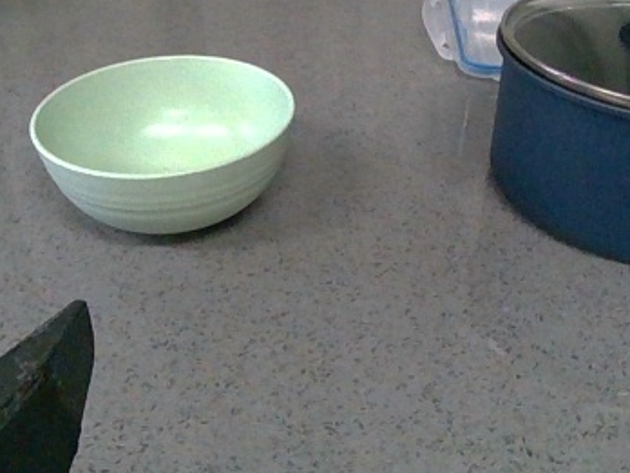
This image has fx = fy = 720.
the green bowl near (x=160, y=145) depth along approach from the gripper tips (centimeters) = 30.0
the green bowl lateral side relative to the gripper = left
